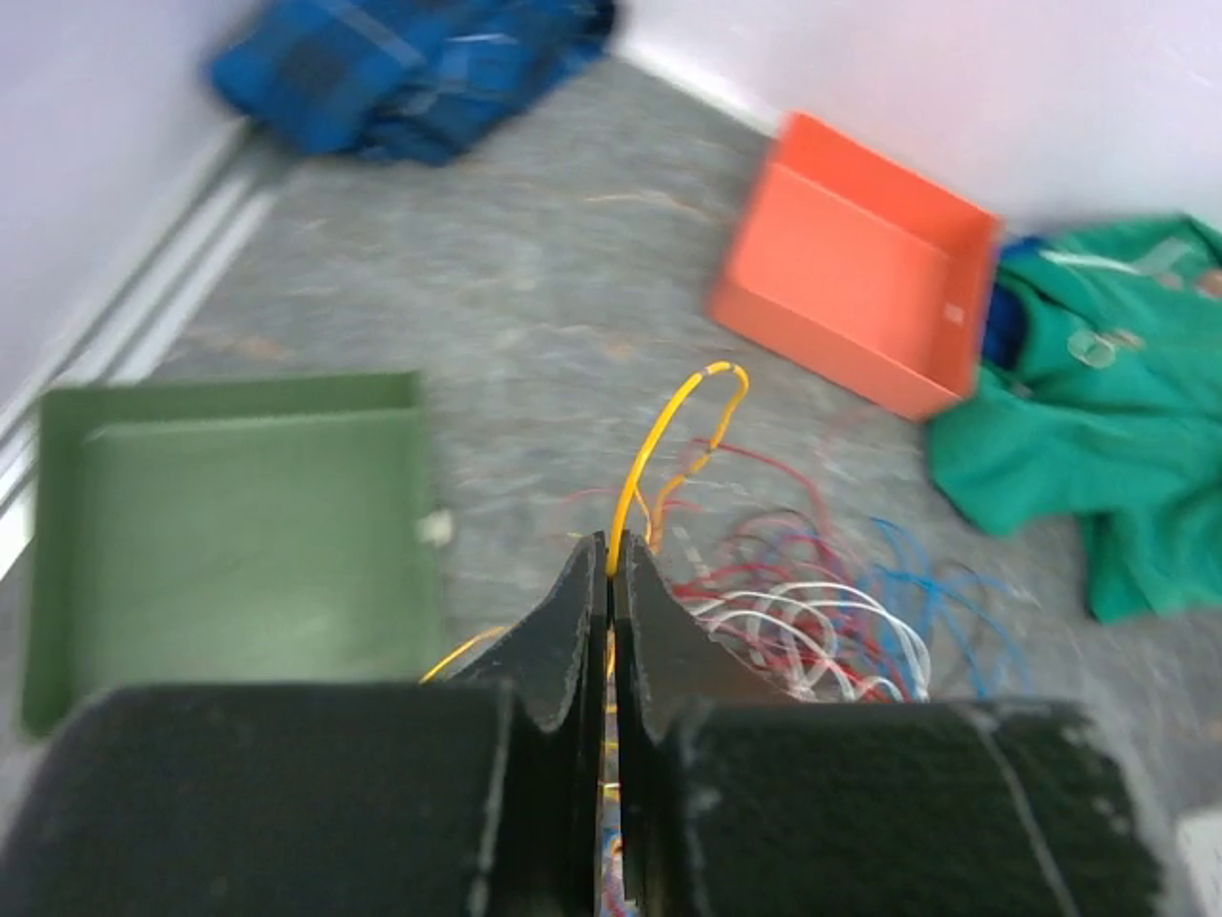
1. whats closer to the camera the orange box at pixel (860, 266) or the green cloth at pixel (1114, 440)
The green cloth is closer to the camera.
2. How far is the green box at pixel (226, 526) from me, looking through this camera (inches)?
I'd say 17.3 inches.
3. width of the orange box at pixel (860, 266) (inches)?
It's about 8.1 inches across.
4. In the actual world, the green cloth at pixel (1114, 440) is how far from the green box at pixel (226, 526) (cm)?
They're about 60.2 centimeters apart.
